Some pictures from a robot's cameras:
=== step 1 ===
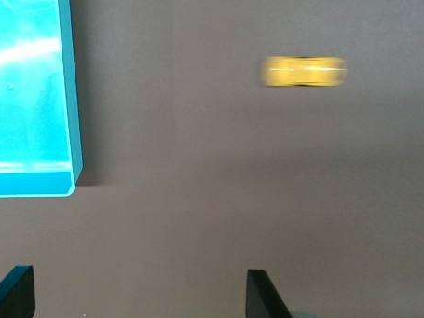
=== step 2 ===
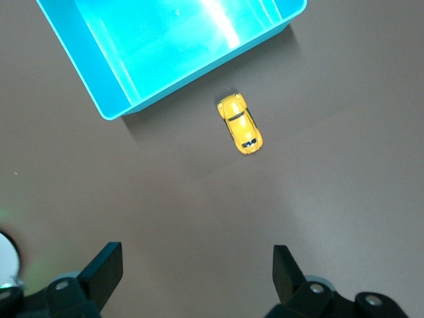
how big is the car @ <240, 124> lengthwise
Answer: 10.5 cm
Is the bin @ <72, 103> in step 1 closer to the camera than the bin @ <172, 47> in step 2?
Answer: nope
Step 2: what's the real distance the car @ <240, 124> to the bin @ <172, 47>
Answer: 17.9 cm
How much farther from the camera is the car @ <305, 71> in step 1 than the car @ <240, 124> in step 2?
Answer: 16.7 cm
